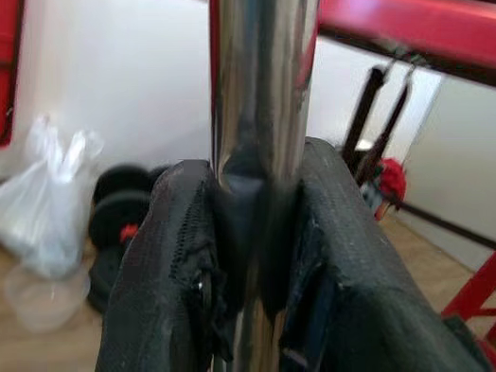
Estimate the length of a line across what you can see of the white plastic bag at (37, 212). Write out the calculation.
Physical span ≈ 30.0 cm
Opposite edges: (22, 261), (60, 144)
Span in the image = √((60 - 22)² + (261 - 144)²) = 123 px
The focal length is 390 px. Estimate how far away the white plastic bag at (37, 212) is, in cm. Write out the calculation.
Depth = focal length × physical span / span in the image = 390 × 30.0 / 123 = 95.1 cm
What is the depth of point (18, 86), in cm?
108.0
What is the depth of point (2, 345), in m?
0.80
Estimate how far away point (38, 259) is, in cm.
91.7
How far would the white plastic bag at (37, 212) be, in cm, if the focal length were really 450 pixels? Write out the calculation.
Depth = focal length × physical span / span in the image = 450 × 30.0 / 123 = 109.8 cm
